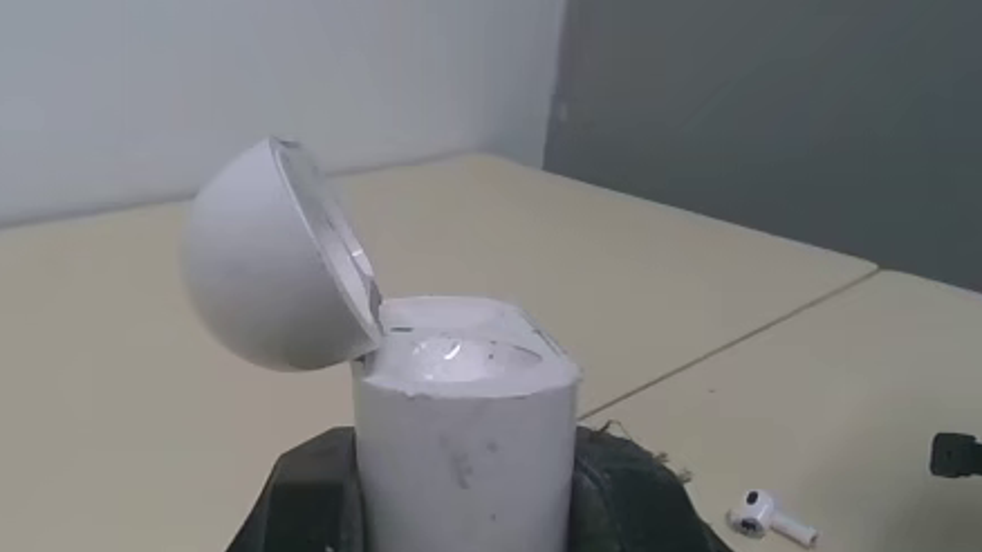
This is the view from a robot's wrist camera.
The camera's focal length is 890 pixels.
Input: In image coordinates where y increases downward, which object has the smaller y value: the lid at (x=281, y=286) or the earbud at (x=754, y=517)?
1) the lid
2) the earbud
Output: 1)
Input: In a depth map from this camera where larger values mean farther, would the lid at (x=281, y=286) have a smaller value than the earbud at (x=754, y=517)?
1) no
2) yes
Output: 2)
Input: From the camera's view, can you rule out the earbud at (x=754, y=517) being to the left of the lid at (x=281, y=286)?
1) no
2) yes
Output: 2)
